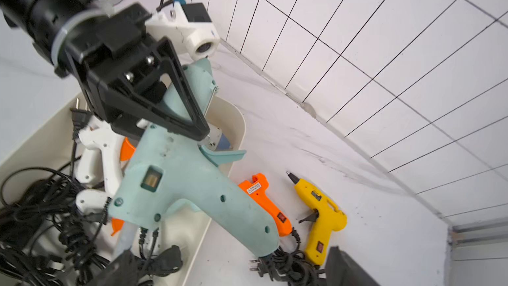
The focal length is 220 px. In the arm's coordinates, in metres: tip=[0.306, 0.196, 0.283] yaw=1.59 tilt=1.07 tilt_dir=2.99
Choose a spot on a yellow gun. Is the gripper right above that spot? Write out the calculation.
Yellow gun: at (320, 216)
Where the gripper would land: (181, 282)
Gap right in the picture ~ 0.233 m
Gap up in the picture ~ 0.099 m
Picture right, in the arm's axes = (cos(yaw), sin(yaw)) = (cos(1.59), sin(1.59)) = (-0.019, 1.000)
Picture up, in the arm's axes = (-sin(yaw), cos(yaw)) = (-1.000, -0.019)
Move = gap right * picture right + gap up * picture up = 0.233 * (-0.019, 1.000) + 0.099 * (-1.000, -0.019) = (-0.103, 0.231) m
Goal = tip + move = (0.306, 0.196) + (-0.103, 0.231) = (0.203, 0.427) m
Length of the move = sqrt((-0.103)**2 + 0.231**2) = 0.253 m
Lined up (within 0.02 m)? 0.253 >= 0.02, so no
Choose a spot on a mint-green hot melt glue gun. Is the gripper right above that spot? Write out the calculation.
Mint-green hot melt glue gun: at (183, 186)
Where the gripper would land: (181, 282)
Gap right in the picture ~ -0.023 m
Gap up in the picture ~ 0.060 m
Picture right, in the arm's axes = (cos(yaw), sin(yaw)) = (cos(1.59), sin(1.59)) = (-0.019, 1.000)
Picture up, in the arm's axes = (-sin(yaw), cos(yaw)) = (-1.000, -0.019)
Move = gap right * picture right + gap up * picture up = -0.023 * (-0.019, 1.000) + 0.060 * (-1.000, -0.019) = (-0.060, -0.024) m
Goal = tip + move = (0.306, 0.196) + (-0.060, -0.024) = (0.246, 0.172) m
Length of the move = sqrt((-0.060)**2 + (-0.024)**2) = 0.065 m
Lined up (within 0.02 m)? 0.065 >= 0.02, so no
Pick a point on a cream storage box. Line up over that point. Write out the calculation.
Cream storage box: at (236, 121)
Where the gripper would land: (181, 282)
Gap right in the picture ~ 0.063 m
Gap up in the picture ~ 0.238 m
Picture right, in the arm's axes = (cos(yaw), sin(yaw)) = (cos(1.59), sin(1.59)) = (-0.019, 1.000)
Picture up, in the arm's axes = (-sin(yaw), cos(yaw)) = (-1.000, -0.019)
Move = gap right * picture right + gap up * picture up = 0.063 * (-0.019, 1.000) + 0.238 * (-1.000, -0.019) = (-0.239, 0.058) m
Goal = tip + move = (0.306, 0.196) + (-0.239, 0.058) = (0.067, 0.254) m
Length of the move = sqrt((-0.239)**2 + 0.058**2) = 0.246 m
Lined up to begin with (within 0.02 m)? 0.246 >= 0.02, so no
